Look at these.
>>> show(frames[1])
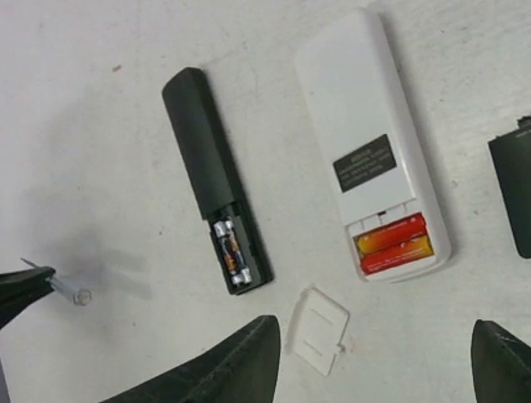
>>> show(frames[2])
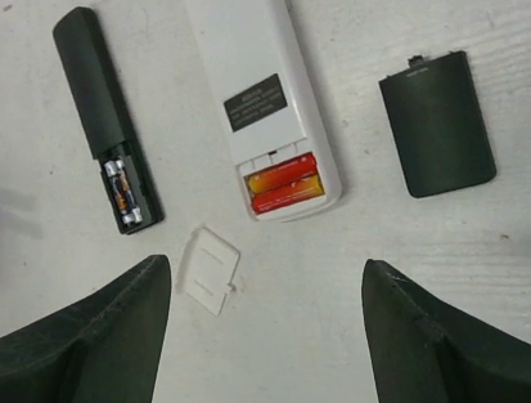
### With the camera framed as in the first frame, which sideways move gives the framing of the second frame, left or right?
Right.

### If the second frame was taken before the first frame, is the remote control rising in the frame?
No.

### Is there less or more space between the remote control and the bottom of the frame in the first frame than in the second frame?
Less.

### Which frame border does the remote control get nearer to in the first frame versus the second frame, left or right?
Right.

